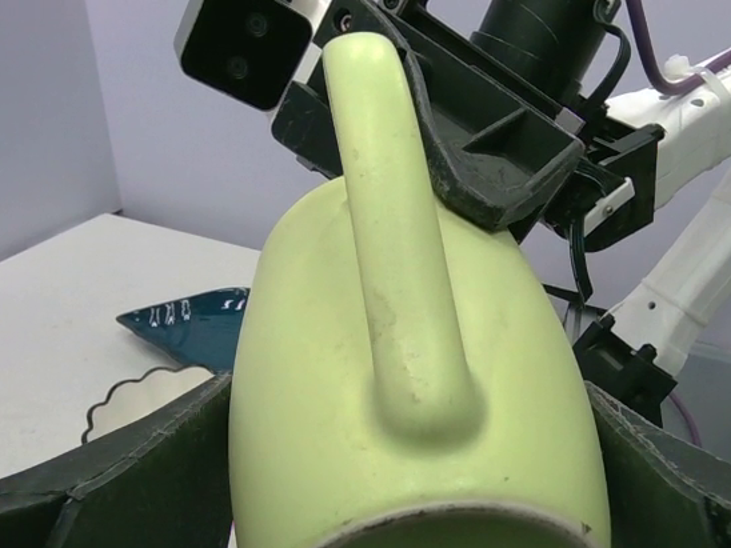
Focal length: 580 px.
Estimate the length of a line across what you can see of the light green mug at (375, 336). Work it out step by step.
Real span ≈ 6.3 cm
Endpoints: (240, 336), (564, 336)
Apparent span = 564 - 240 = 324 px
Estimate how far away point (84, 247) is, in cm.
80.4
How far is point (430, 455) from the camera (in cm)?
8.0
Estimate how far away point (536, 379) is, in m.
0.097
